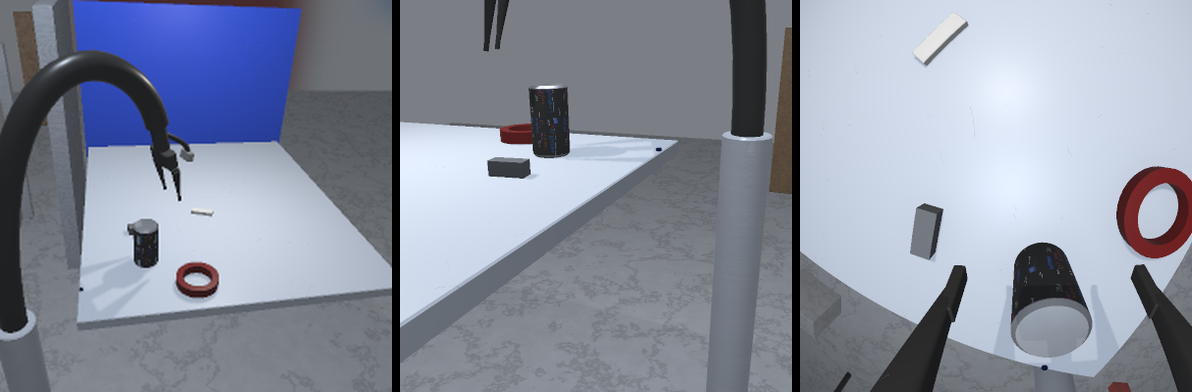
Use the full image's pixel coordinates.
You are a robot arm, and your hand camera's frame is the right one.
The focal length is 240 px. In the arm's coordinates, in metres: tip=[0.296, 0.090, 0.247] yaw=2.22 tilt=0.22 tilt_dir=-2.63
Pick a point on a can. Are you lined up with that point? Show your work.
Can: at (1047, 303)
Going straight down, the gripper lands at: (1032, 195)
Gap right in the image ≈ 0.007 m
Gap up in the image ≈ -0.058 m
Image right, in the arm's axes = (cos(yaw), sin(yaw)) = (cos(2.22), sin(2.22)) = (-0.605, 0.797)
Image up, in the arm's axes = (-sin(yaw), cos(yaw)) = (-0.797, -0.605)
Move = gap right * image right + gap up * image up = 0.007 * (-0.605, 0.797) + (-0.058) * (-0.797, -0.605) = (0.042, 0.041) m
Target = tip + move = (0.296, 0.090) + (0.042, 0.041) = (0.338, 0.131) m
Distance to move = sqrt(0.042^2 + 0.041^2) = 0.059 m
Lined up (within 0.02 m)? 0.059 >= 0.02, so no
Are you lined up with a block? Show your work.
Block: at (926, 231)
Going straight down, the gripper lands at: (1032, 195)
Gap right in the image ≈ -0.118 m
Gap up in the image ≈ -0.038 m
Image right, in the arm's axes = (cos(yaw), sin(yaw)) = (cos(2.22), sin(2.22)) = (-0.605, 0.797)
Image up, in the arm's axes = (-sin(yaw), cos(yaw)) = (-0.797, -0.605)
Move = gap right * image right + gap up * image up = -0.118 * (-0.605, 0.797) + (-0.038) * (-0.797, -0.605) = (0.102, -0.071) m
Target = tip + move = (0.296, 0.090) + (0.102, -0.071) = (0.398, 0.019) m
Distance to move = sqrt(0.102^2 + (-0.071)^2) = 0.124 m
Lined up (within 0.02 m)? 0.124 >= 0.02, so no
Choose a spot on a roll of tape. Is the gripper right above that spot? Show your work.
Roll of tape: at (1180, 222)
Going straight down, the gripper lands at: (1032, 195)
Gap right in the image ≈ 0.193 m
Gap up in the image ≈ -0.031 m
Image right, in the arm's axes = (cos(yaw), sin(yaw)) = (cos(2.22), sin(2.22)) = (-0.605, 0.797)
Image up, in the arm's axes = (-sin(yaw), cos(yaw)) = (-0.797, -0.605)
Move = gap right * image right + gap up * image up = 0.193 * (-0.605, 0.797) + (-0.031) * (-0.797, -0.605) = (-0.092, 0.173) m
Target = tip + move = (0.296, 0.090) + (-0.092, 0.173) = (0.204, 0.263) m
Distance to move = sqrt((-0.092)^2 + 0.173^2) = 0.196 m
Lined up (within 0.02 m)? 0.196 >= 0.02, so no
